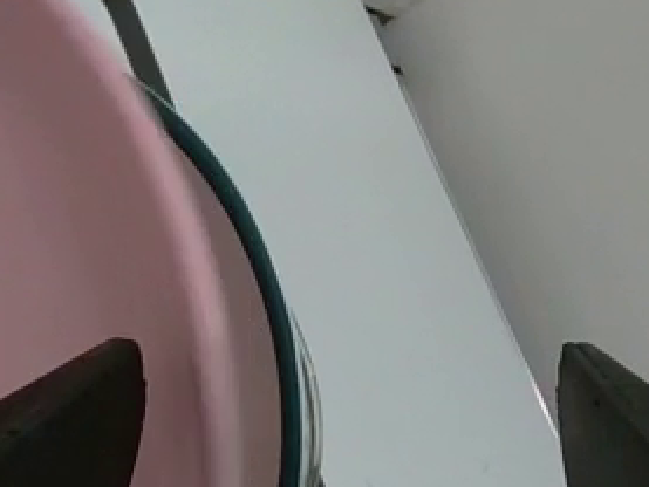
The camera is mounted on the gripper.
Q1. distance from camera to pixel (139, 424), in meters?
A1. 0.148 meters

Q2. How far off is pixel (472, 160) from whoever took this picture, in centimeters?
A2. 78.1 centimeters

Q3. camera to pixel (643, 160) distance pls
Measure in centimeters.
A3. 69.9 centimeters

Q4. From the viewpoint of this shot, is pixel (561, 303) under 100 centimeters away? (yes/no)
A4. Yes

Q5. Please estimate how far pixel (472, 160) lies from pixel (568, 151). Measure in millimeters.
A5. 85 millimeters

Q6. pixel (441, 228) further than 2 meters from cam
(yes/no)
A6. No

